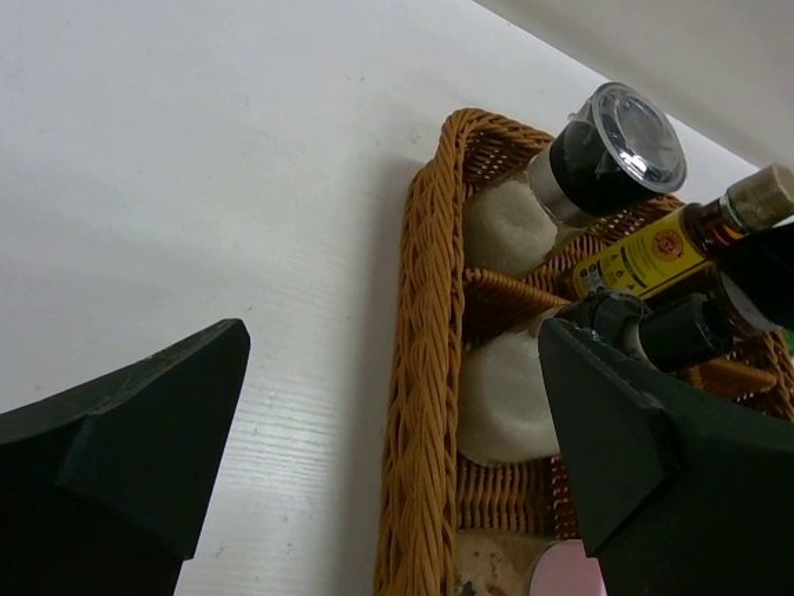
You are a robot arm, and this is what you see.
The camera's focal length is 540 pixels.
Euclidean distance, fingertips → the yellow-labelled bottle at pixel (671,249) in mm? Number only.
226
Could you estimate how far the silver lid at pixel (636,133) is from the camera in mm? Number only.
256
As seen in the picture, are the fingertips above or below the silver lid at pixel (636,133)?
below
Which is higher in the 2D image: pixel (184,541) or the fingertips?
the fingertips
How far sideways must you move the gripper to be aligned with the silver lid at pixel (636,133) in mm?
right by 114
